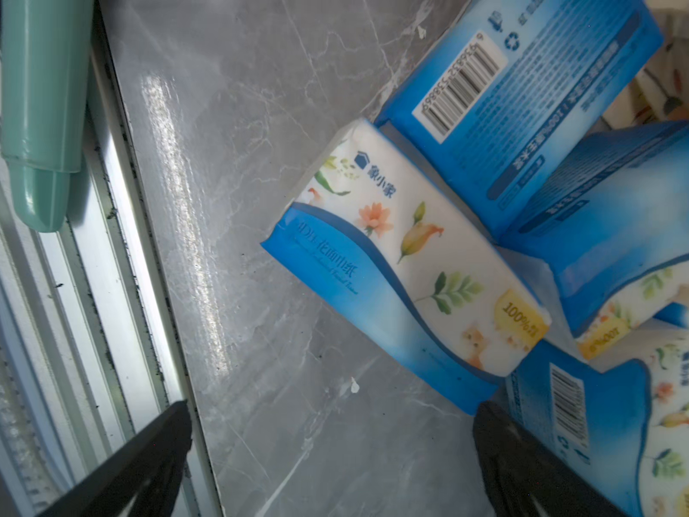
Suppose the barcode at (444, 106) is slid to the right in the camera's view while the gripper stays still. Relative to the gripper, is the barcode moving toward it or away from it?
away from it
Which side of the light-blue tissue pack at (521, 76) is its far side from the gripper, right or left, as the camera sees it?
right
